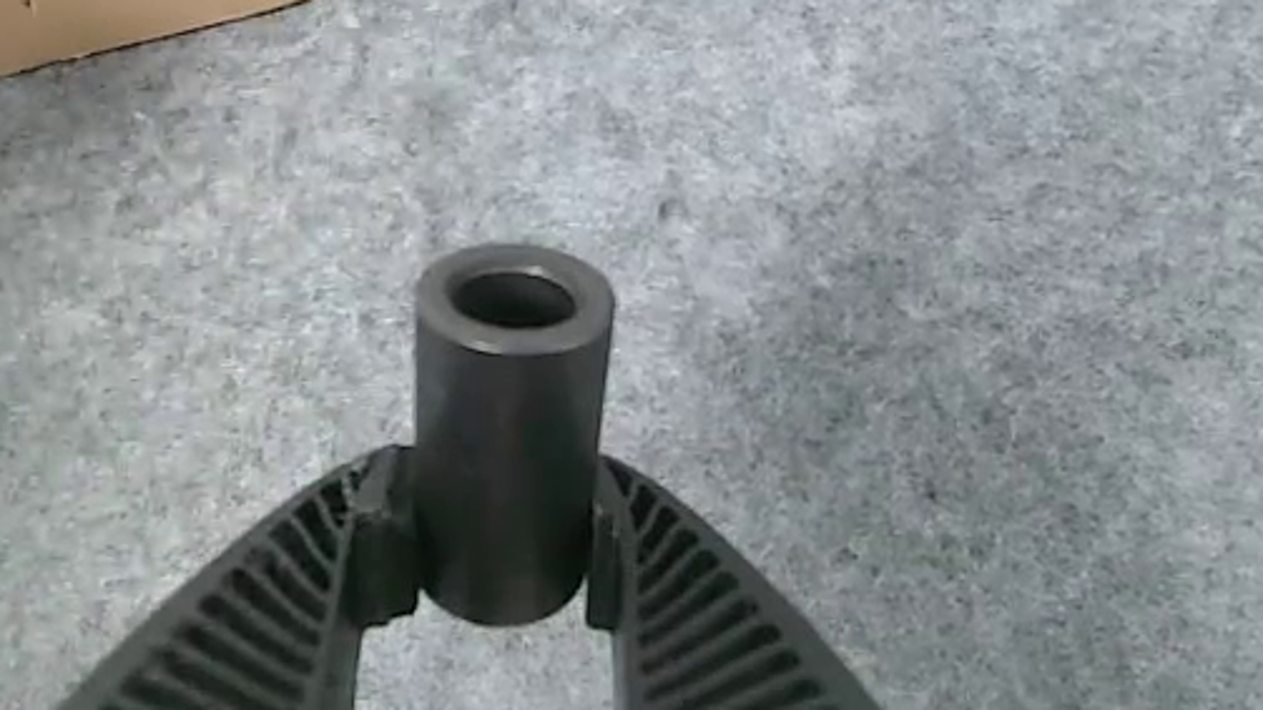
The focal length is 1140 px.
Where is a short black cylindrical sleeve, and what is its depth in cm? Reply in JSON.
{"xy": [510, 410], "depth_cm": 11.1}
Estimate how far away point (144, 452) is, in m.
0.251
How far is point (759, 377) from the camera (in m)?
0.232
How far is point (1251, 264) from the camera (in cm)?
22.3
